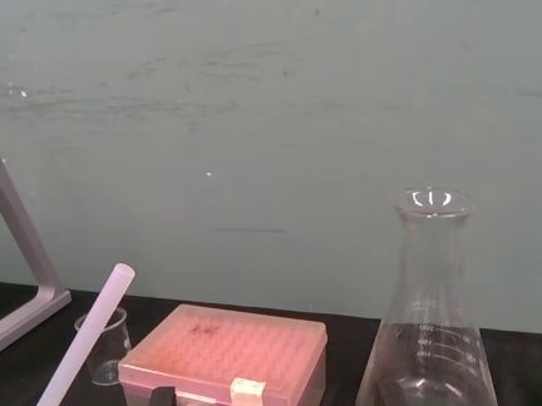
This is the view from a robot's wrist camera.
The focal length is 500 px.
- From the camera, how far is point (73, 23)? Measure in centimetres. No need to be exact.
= 73
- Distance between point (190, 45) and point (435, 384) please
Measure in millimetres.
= 557
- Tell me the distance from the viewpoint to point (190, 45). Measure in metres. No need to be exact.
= 0.68
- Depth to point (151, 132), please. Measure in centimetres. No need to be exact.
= 74
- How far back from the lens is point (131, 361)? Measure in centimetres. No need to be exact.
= 31
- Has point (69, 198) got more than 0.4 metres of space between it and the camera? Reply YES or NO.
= YES.
